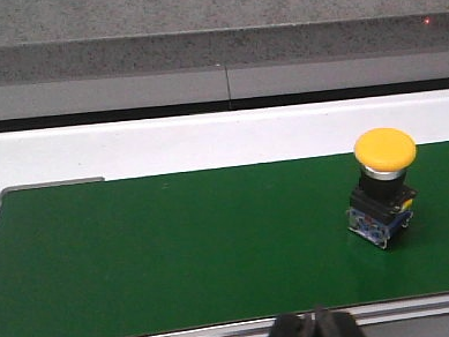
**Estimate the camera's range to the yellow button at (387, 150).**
12.8 in.

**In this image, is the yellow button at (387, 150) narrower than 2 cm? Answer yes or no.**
No.

